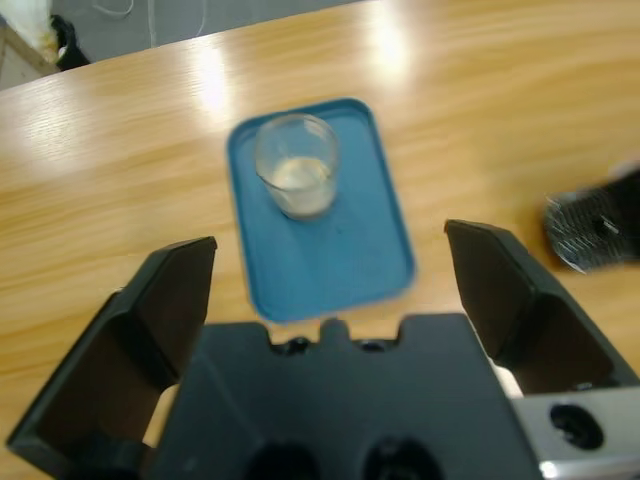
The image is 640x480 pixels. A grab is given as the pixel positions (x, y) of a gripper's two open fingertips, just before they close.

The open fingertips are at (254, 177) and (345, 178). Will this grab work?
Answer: Yes

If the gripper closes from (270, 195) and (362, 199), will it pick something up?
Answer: No

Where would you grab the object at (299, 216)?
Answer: [[261, 189], [343, 167]]

